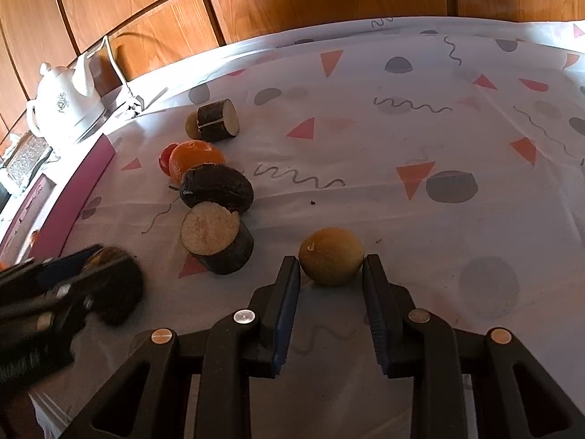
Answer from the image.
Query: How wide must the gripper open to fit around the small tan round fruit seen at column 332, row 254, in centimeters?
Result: 2.6 cm
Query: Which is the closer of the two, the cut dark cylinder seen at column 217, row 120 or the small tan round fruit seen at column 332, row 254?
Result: The small tan round fruit
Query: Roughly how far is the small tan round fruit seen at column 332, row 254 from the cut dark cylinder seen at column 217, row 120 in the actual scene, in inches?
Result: 6.4 in
